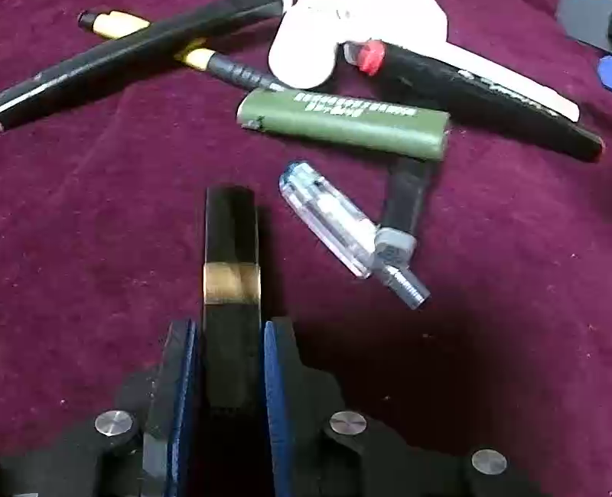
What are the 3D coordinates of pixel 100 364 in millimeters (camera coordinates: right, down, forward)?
(-63, 37, 133)

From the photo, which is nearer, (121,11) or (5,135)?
(5,135)

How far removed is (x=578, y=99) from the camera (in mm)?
242

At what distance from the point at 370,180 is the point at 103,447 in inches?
5.58

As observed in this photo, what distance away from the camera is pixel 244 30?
0.214 m

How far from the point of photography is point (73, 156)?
166 mm

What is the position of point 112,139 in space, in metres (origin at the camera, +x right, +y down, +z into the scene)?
(-0.077, -0.044, 0.172)

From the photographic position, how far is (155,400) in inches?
3.27

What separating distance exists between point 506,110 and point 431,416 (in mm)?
134

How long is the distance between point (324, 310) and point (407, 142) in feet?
0.211

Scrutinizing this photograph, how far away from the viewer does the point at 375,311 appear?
0.159 m

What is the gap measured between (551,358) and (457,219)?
0.068 metres

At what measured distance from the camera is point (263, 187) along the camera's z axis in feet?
0.570

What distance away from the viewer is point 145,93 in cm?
18.7

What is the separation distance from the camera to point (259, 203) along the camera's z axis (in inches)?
6.71

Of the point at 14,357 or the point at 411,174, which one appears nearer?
the point at 14,357

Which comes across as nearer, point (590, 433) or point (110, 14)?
point (590, 433)
